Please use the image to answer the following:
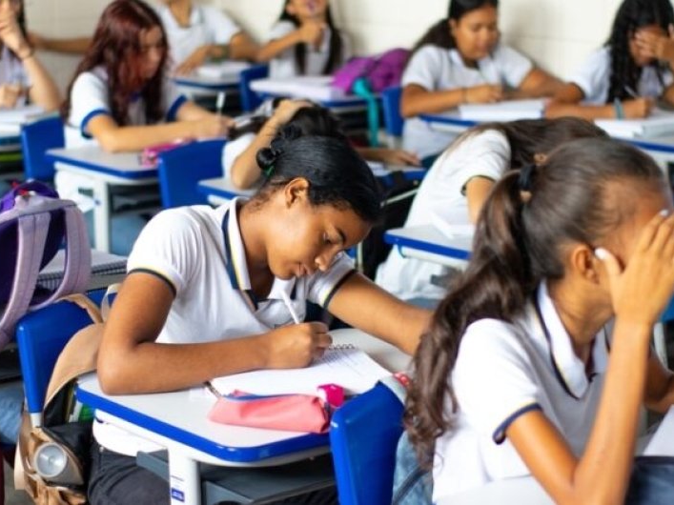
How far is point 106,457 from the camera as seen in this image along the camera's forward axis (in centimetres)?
221

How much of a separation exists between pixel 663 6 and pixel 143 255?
11.1 feet

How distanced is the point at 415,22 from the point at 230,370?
4.42 meters

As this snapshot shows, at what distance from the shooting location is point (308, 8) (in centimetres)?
652

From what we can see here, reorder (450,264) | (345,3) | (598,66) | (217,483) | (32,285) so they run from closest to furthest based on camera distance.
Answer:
(217,483) → (32,285) → (450,264) → (598,66) → (345,3)

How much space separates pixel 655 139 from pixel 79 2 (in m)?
3.84

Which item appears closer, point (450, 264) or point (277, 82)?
point (450, 264)

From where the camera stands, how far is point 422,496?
177 centimetres

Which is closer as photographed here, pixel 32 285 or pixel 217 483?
pixel 217 483

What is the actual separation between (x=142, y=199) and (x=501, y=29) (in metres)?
2.18

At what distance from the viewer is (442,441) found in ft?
5.69

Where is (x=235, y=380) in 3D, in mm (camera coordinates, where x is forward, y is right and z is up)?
(2086, -156, -197)

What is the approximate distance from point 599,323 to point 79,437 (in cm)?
96

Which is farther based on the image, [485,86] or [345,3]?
[345,3]

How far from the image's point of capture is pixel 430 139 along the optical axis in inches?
212

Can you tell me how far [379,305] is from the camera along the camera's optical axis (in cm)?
237

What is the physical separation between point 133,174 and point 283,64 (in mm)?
2675

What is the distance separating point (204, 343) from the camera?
212 centimetres

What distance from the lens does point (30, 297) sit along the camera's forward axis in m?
2.49

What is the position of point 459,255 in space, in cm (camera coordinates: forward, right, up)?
(314, 28, -1)

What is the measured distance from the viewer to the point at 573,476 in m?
1.56

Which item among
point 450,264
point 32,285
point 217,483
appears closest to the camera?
point 217,483

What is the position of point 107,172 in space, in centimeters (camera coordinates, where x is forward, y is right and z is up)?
(421, -71, 25)
